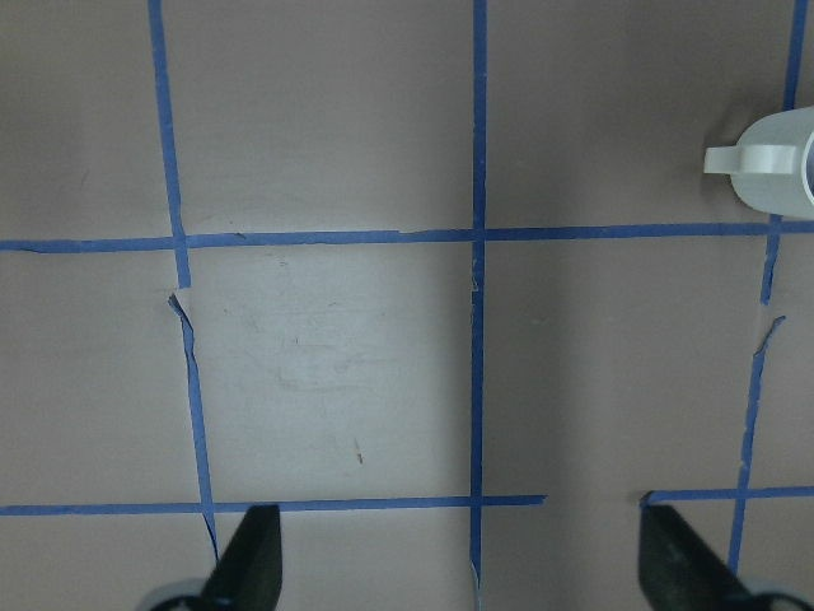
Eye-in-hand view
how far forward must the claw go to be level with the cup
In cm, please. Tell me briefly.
Approximately 24.2 centimeters.
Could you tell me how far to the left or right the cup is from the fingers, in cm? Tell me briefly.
About 22.1 centimeters right.
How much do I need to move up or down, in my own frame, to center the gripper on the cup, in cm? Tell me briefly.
Just 12.5 centimeters up.
